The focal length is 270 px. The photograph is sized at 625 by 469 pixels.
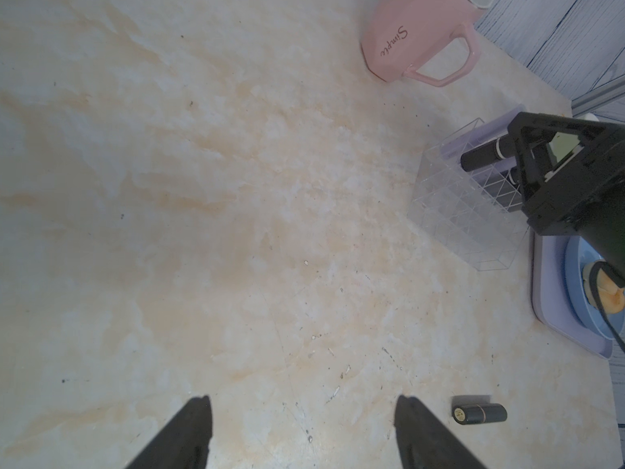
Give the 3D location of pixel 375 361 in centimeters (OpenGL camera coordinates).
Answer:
(6.2, -11.9, -26.8)

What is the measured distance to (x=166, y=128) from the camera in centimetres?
20.7

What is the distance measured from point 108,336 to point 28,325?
0.041 m

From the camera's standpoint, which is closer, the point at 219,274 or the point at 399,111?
the point at 219,274

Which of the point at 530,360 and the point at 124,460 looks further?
the point at 530,360

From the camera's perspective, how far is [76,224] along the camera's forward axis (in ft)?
0.547

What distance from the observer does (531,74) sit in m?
0.588

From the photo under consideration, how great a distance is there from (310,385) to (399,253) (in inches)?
6.48

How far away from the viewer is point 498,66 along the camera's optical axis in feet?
1.706

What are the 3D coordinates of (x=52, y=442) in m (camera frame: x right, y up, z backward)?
(-0.152, -0.113, -0.141)

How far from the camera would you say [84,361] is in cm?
15.5

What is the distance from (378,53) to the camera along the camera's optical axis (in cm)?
31.5

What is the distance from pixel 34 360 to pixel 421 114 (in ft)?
1.449

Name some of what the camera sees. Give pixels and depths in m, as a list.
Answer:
- organizer (457,212): 0.377 m

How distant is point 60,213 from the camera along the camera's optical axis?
0.537ft

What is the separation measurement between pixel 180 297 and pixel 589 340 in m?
0.676

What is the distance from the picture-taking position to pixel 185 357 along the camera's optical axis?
184 mm

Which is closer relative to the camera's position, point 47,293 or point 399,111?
point 47,293
